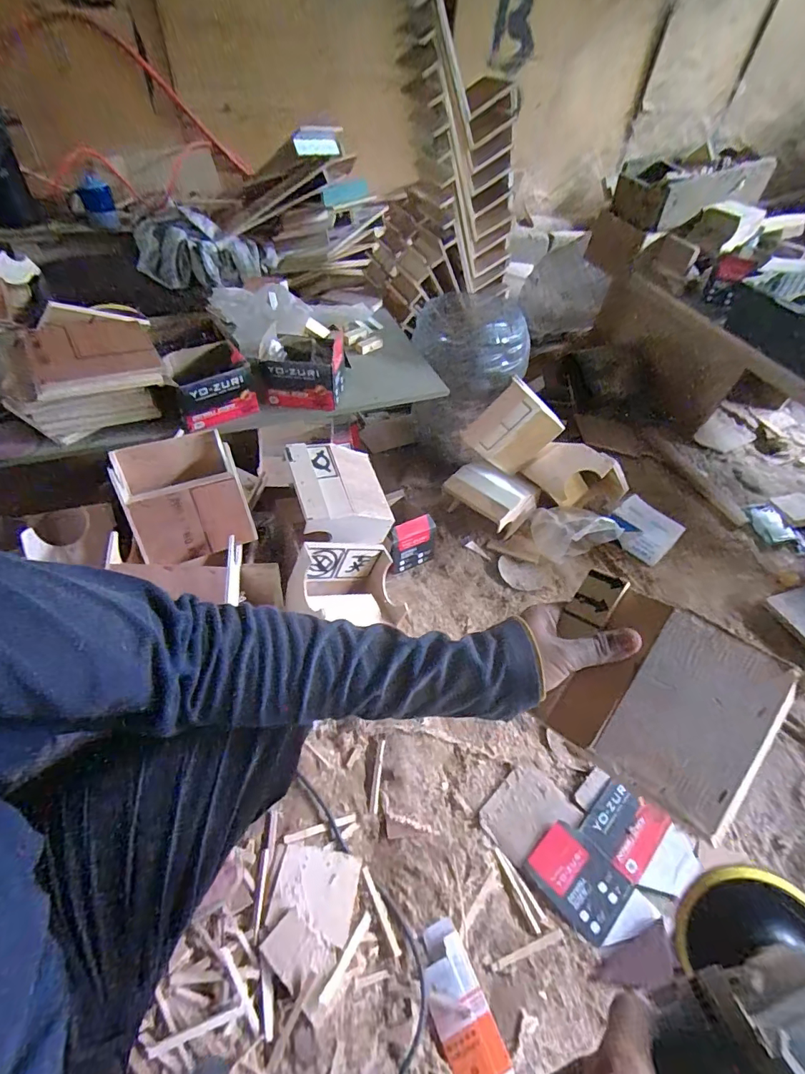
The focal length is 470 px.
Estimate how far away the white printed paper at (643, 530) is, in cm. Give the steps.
Endpoints: (612, 511), (670, 550)
True span ≈ 13.8 cm
Span in pixels = √((670 − 612)² + (550 − 511)²) = 70 px
Distance = focal length × true span ÷ span in pixels = 470 × 13.8 ÷ 70 = 92.7 cm
